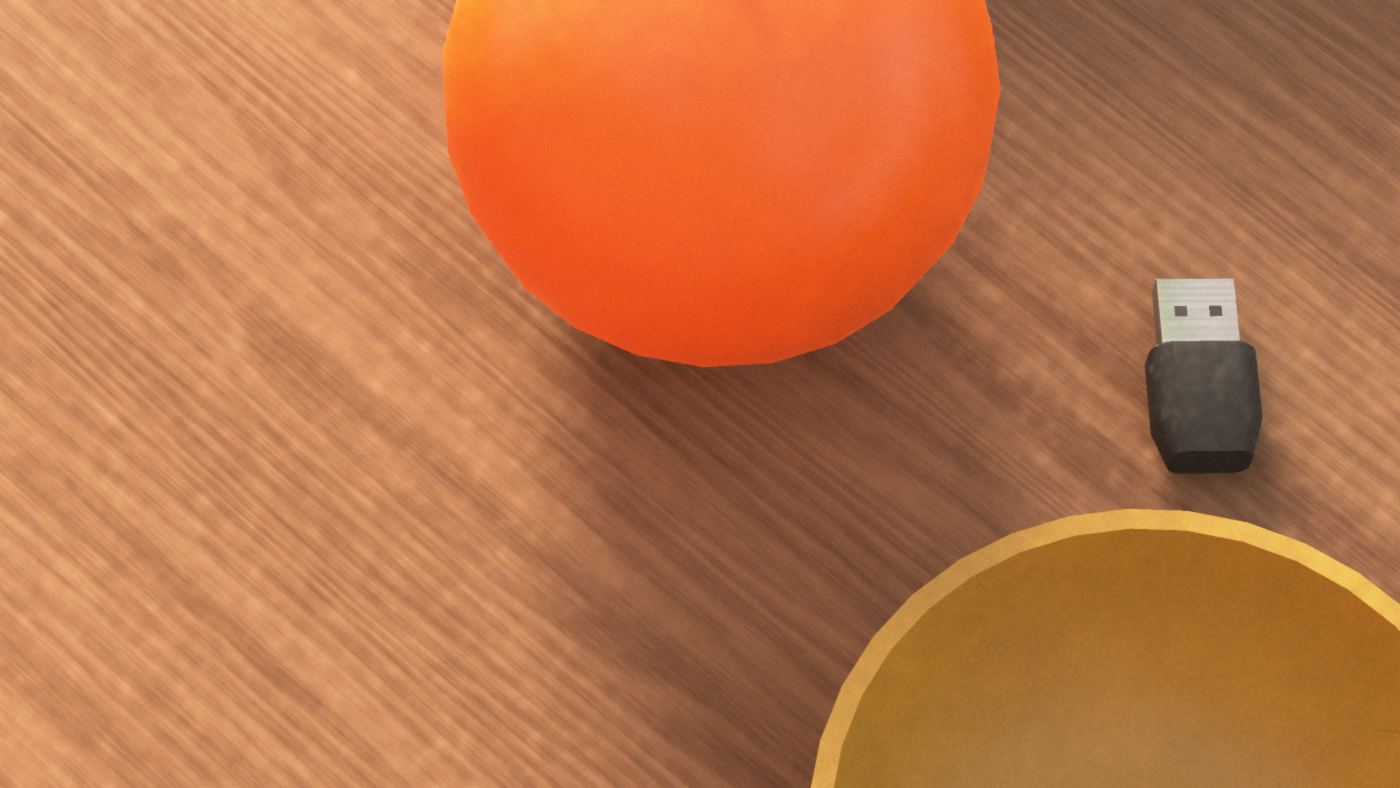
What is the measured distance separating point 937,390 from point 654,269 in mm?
67

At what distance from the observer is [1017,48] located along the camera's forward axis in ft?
1.806

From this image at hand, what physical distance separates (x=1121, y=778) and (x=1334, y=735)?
0.100 feet

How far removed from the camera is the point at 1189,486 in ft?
1.699

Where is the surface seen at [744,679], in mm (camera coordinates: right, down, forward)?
(6, 41, 502)

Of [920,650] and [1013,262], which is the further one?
[1013,262]

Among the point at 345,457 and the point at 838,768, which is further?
the point at 345,457

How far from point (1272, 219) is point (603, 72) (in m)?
0.126

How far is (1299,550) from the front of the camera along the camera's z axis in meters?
0.480

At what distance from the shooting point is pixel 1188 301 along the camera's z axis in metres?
0.523

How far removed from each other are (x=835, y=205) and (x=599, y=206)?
3.2 centimetres

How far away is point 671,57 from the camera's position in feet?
1.523

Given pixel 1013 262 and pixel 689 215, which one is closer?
pixel 689 215

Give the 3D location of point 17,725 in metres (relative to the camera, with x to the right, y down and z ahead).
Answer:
(-0.098, 0.047, 0.496)

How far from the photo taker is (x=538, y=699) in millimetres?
500

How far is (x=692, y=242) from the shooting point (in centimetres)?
47.0

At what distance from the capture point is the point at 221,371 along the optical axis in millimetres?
521
